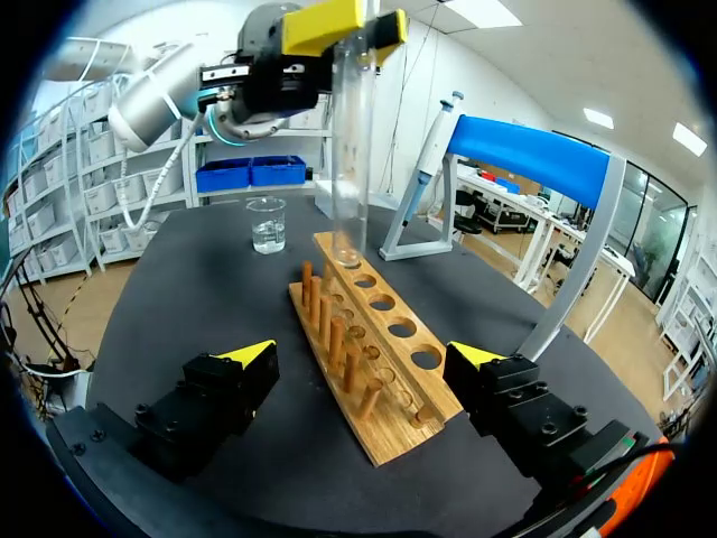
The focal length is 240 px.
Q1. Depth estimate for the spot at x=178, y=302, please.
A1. 25.5 cm.

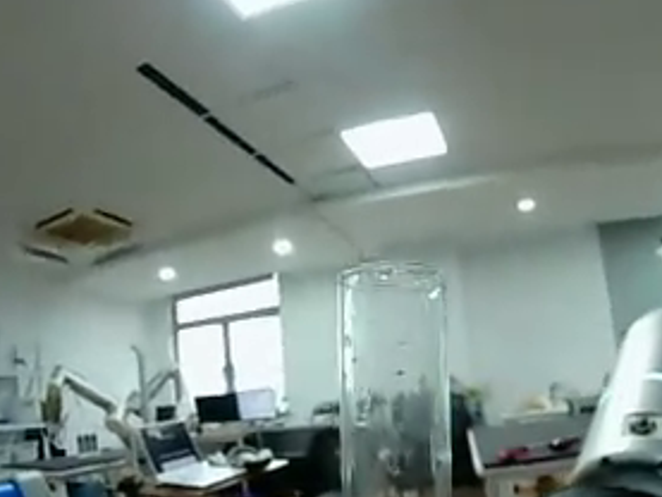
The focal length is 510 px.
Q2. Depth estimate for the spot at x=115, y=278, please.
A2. 539.9 cm.

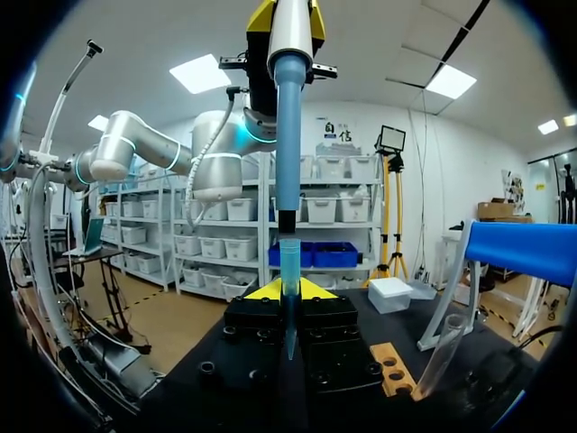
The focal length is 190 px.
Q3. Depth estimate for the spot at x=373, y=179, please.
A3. 171.7 cm.

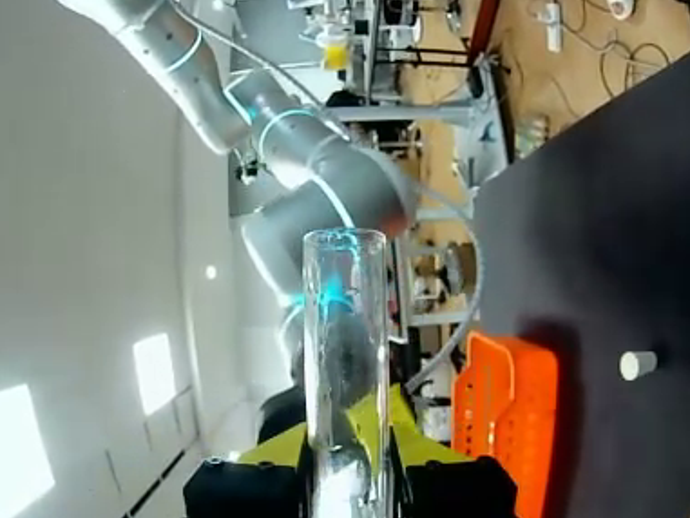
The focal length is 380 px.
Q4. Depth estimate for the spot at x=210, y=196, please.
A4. 461.2 cm.

